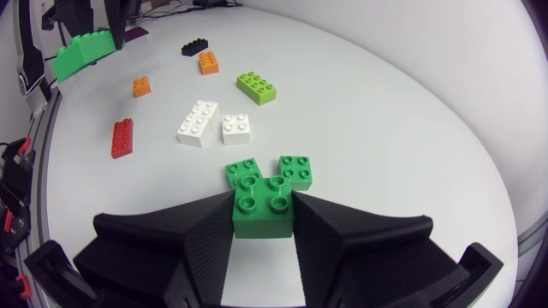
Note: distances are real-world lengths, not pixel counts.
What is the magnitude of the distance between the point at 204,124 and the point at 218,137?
2.5 cm

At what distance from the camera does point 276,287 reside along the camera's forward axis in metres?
0.134

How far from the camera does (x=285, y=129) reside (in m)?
0.256

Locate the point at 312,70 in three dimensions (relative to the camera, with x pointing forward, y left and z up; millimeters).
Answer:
(373, -93, 151)

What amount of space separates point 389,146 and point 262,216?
248mm

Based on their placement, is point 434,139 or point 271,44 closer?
point 434,139

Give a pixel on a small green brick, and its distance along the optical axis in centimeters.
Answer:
(264, 216), 9.2 centimeters

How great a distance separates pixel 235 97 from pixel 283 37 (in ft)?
1.093

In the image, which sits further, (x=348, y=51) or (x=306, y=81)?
(x=348, y=51)

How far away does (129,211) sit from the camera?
162 mm

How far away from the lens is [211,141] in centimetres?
23.4

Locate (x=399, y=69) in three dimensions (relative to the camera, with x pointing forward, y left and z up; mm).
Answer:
(488, -427, 240)

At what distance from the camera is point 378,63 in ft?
1.538

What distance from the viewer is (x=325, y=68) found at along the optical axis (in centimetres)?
38.6

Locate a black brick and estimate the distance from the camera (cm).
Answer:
(195,46), 38.6 cm

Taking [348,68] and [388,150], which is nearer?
[388,150]

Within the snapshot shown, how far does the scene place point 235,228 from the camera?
0.308 ft

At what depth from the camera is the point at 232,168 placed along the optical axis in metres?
0.189

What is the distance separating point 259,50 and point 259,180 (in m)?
0.398
